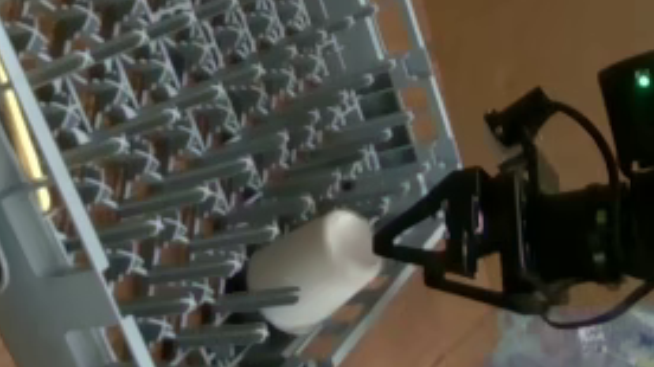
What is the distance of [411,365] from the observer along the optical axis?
2.831ft

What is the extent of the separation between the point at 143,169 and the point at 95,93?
6.2 cm

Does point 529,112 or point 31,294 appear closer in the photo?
point 31,294

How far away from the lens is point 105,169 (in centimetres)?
53.1

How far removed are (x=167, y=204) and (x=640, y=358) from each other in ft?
2.513

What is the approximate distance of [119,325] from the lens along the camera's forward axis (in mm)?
402

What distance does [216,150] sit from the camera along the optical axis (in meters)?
0.617

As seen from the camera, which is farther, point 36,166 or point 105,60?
point 105,60

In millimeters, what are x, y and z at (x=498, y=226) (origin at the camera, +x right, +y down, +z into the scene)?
(103, 27, 489)

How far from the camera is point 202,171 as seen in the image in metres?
0.547

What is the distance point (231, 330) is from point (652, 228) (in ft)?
0.931

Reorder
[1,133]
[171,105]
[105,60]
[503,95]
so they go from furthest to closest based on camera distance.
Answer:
[503,95] → [171,105] → [105,60] → [1,133]

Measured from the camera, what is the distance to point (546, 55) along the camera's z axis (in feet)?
3.305

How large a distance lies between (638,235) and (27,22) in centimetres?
39.3

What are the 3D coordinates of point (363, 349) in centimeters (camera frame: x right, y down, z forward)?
(3.6, 17.1, 79.4)

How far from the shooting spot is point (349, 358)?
77.1 centimetres

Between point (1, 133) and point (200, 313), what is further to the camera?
point (200, 313)

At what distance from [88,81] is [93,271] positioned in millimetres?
181

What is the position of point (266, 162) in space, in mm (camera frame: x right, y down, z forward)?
(-54, -18, 674)

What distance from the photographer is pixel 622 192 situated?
1.563ft

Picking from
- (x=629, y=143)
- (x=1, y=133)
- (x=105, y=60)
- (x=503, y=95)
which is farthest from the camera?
(x=503, y=95)

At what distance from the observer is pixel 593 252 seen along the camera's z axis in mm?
477

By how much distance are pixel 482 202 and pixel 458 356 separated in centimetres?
51.2
